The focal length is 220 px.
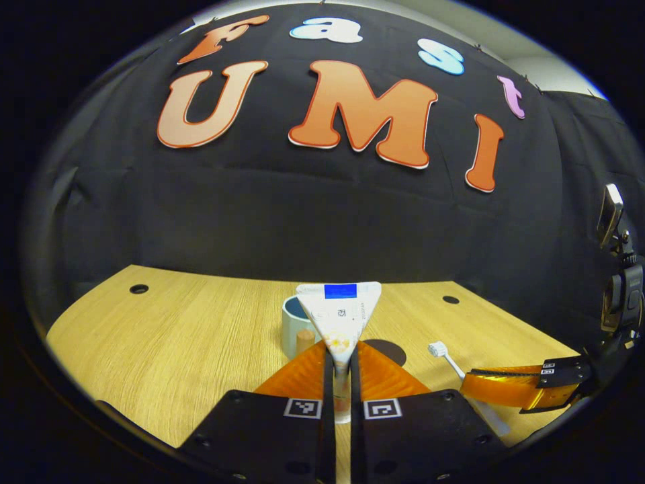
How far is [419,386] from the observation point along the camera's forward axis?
0.237 ft

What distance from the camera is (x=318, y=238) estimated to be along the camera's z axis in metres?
0.59

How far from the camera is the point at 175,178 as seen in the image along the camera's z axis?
473 millimetres

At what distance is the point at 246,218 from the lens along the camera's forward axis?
0.55 m

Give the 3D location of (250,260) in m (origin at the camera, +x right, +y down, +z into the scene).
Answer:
(-0.208, 0.059, 0.591)

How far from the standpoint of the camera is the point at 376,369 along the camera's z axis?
9.4 centimetres

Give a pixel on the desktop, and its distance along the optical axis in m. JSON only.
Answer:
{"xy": [175, 335], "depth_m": 0.309}

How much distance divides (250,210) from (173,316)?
0.36 m

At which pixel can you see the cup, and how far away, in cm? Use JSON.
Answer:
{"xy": [293, 323], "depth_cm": 28.4}

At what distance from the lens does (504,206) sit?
1.967 ft

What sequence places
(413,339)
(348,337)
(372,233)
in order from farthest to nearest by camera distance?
(372,233) → (413,339) → (348,337)

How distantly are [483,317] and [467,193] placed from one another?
446 mm

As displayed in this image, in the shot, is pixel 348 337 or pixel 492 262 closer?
pixel 348 337

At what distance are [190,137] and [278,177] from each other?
29.5 cm

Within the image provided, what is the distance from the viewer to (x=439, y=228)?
2.025 ft

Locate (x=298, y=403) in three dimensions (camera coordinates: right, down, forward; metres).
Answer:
(-0.011, 0.073, 0.063)

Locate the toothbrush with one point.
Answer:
(441,351)

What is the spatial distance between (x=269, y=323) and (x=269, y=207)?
321 mm

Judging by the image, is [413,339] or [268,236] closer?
[413,339]

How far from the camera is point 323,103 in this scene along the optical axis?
443 mm
